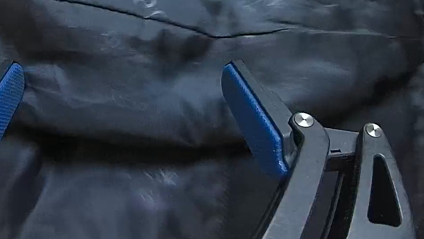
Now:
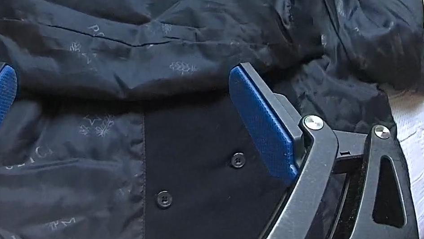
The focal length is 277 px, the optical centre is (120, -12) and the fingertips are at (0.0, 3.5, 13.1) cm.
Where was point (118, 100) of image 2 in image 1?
[189, 152]
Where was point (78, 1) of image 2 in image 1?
out of view
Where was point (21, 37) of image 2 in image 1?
[2, 22]
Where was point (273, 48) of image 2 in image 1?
[403, 43]
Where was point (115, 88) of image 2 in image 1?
[182, 127]
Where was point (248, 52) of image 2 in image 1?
[381, 49]
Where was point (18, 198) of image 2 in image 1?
out of view
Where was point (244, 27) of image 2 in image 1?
[374, 6]
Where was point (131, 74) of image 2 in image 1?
[213, 96]
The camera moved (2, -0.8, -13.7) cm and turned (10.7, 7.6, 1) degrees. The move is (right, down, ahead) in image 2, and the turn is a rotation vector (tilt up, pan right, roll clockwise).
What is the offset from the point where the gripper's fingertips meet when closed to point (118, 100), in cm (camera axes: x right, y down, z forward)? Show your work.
Match in image 1: (189, 152)
Lens distortion: significant, but it mostly cancels in the depth
Without the rotation = (189, 152) rotated by (-10.7, -7.6, -1) degrees = (162, 224)
Parallax in y = 224 - 100 = 124 px
Pixels from centre = 224 - (-12) = 236 px
Depth = (focal length × move down - pixels from centre × move ahead) / parallax = (277 × (-0.8) - 236 × (-13.7)) / 124 = (-221.6 - (-3233.2)) / 124 = 3011.6 / 124 = 24.3 cm
Right of the camera ≈ -0.2 cm
Down from the camera ≈ 10.4 cm
Offset = (right, down, depth) - fingertips = (-0.2, 10.4, 24.3) - (0.0, 3.5, 13.1) = (-0.2, 6.9, 11.2) cm
If I closed now, would that point be between the fingertips? no
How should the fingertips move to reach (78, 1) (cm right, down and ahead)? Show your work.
Match in image 1: out of view, so can't triangulate
Depth by eye ≈ 28.3 cm
Right of the camera = (x - centre x) × depth / focal length = (78 - 120) × 28.3 / 277 = -4.3 cm
Down from the camera = (y - centre y) × depth / focal length = (1 - (-12)) × 28.3 / 277 = 1.3 cm
Offset = (right, down, depth) - fingertips = (-4.3, 1.3, 28.3) - (0.0, 3.5, 13.1) = (-4.3, -2.2, 15.2) cm
If I closed now, would that point be between the fingertips? no
